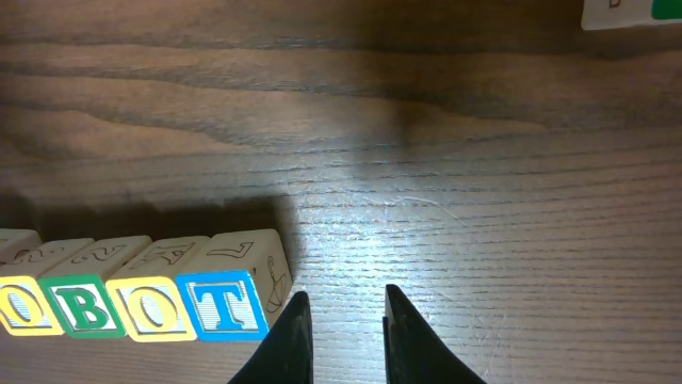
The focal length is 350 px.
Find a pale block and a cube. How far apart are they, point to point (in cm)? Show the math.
Pale block: pixel (19, 240), depth ≈ 15.7 cm
Cube: pixel (71, 286), depth ≈ 13.1 cm
Offset in the image plane ≈ 4.6 cm
Depth offset = 15.7 - 13.1 = 2.6 cm
Straight-line distance = √(offset in the image plane² + depth offset²) = √(4.6² + 2.6²) = 5.3 cm
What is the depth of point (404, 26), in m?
0.108
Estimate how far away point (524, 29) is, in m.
0.103
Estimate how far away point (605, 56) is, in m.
0.102
